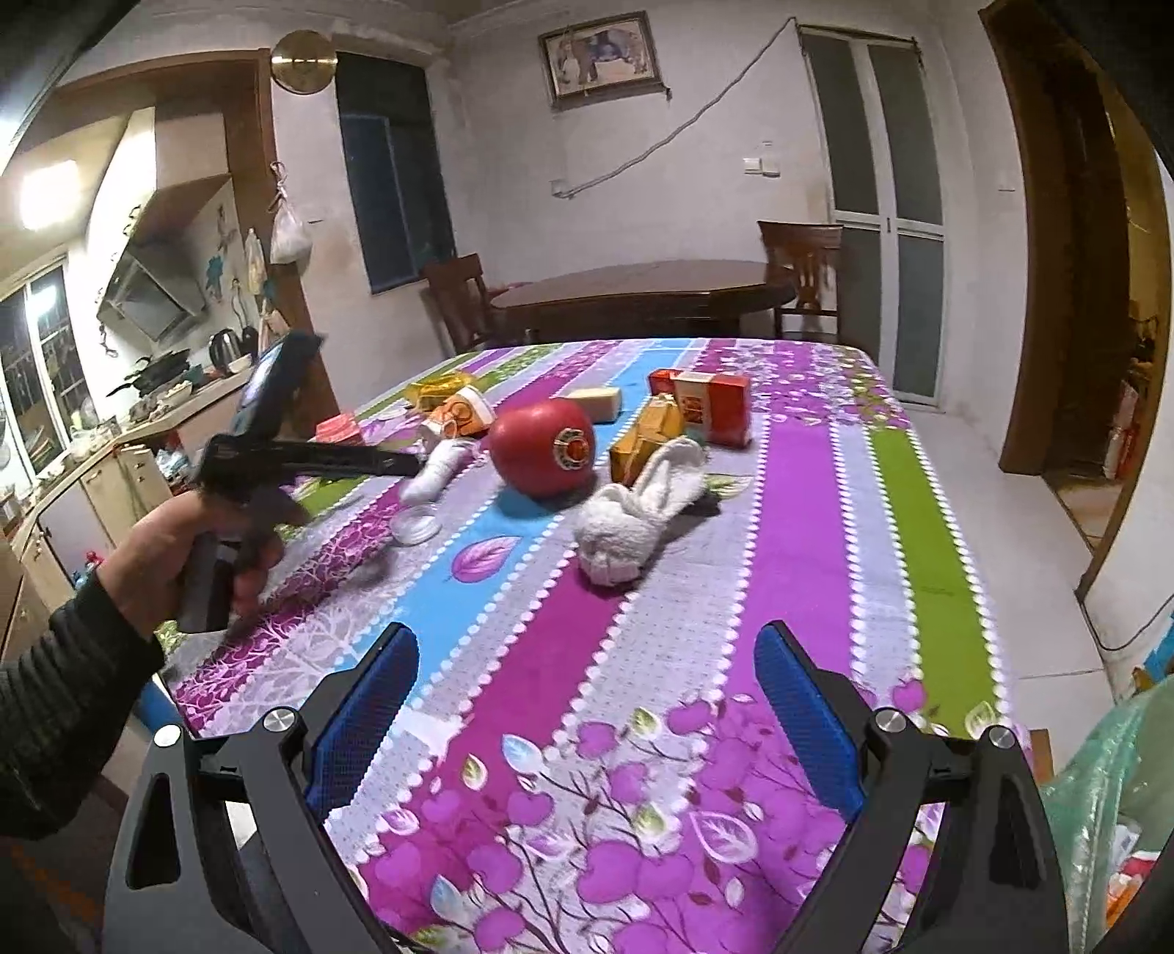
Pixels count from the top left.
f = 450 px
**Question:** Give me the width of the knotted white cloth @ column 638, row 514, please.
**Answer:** Approximately 42 millimetres.

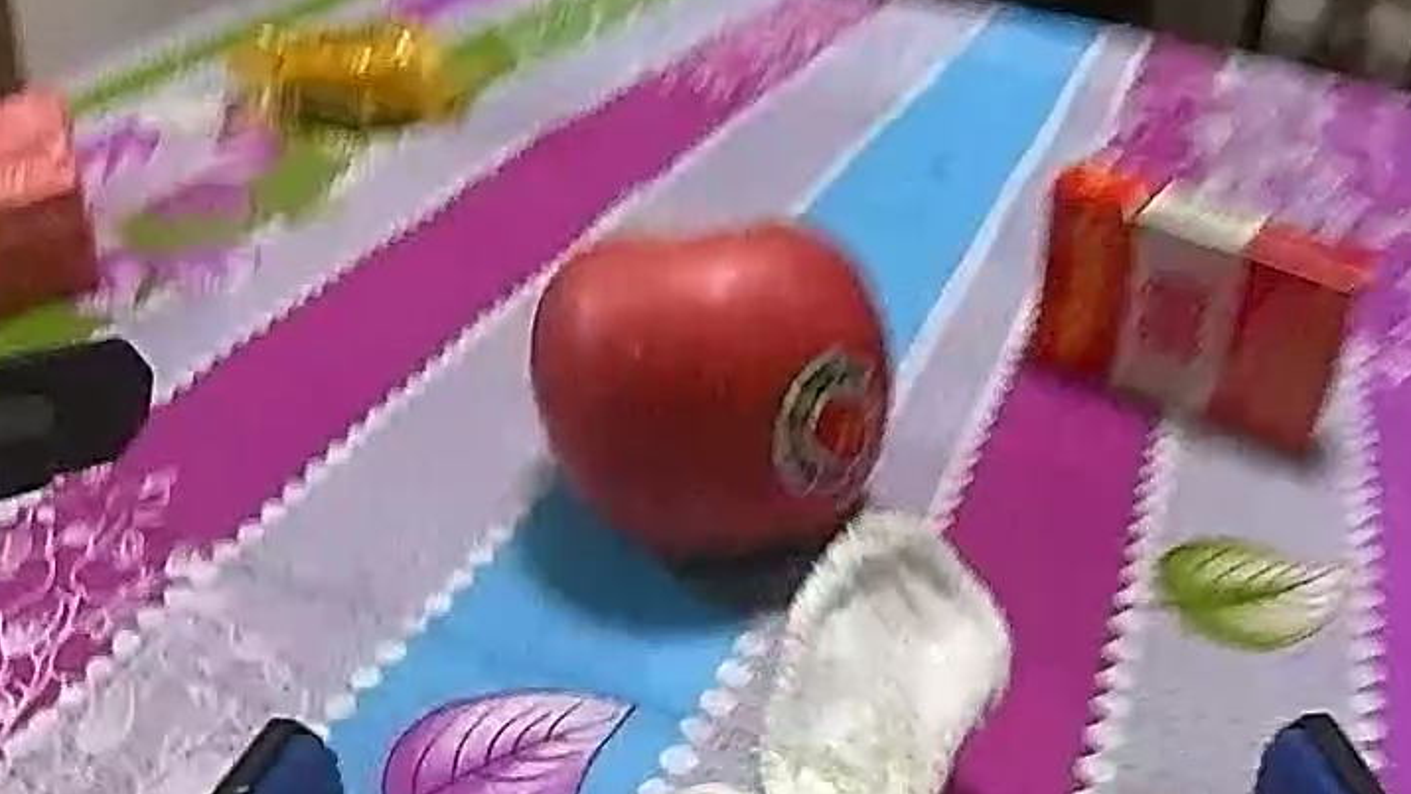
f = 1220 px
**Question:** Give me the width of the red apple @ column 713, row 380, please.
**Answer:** Approximately 72 millimetres.

